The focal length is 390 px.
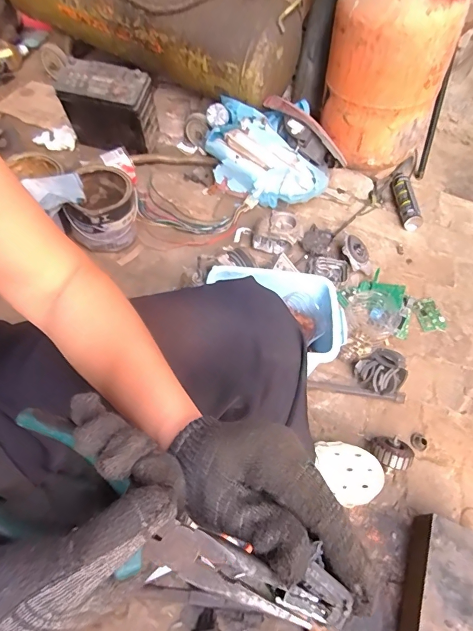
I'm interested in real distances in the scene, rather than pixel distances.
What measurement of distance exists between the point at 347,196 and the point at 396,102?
271 mm

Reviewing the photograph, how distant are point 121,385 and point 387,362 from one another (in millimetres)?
677

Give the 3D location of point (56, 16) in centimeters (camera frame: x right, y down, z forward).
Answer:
(-55.6, -92.1, 120.0)

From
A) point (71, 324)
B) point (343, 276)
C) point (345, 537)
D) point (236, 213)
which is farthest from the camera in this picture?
point (236, 213)

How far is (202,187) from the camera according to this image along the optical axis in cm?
116.8

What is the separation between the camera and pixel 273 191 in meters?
1.09

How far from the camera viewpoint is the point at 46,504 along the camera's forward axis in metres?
0.23

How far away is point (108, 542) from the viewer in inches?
7.01

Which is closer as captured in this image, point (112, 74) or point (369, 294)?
point (369, 294)

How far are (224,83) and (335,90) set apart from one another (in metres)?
0.32

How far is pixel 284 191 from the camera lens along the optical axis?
3.566 ft

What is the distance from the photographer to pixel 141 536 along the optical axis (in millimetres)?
184

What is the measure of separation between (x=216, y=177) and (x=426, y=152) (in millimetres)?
700

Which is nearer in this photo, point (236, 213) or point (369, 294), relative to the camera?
point (369, 294)

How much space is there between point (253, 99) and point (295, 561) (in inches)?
47.27

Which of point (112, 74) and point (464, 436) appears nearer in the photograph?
point (464, 436)

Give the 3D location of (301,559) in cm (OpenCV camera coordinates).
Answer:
(3.1, 11.6, 18.4)

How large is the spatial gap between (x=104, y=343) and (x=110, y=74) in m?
1.02

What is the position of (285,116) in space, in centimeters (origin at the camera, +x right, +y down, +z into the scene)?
(14.2, -57.1, 111.7)

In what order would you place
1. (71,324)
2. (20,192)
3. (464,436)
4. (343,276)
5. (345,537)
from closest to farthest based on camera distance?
(345,537) < (20,192) < (71,324) < (464,436) < (343,276)

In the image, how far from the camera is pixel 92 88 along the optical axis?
40.71 inches

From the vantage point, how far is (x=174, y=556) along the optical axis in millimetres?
196

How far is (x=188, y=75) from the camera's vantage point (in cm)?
117.1
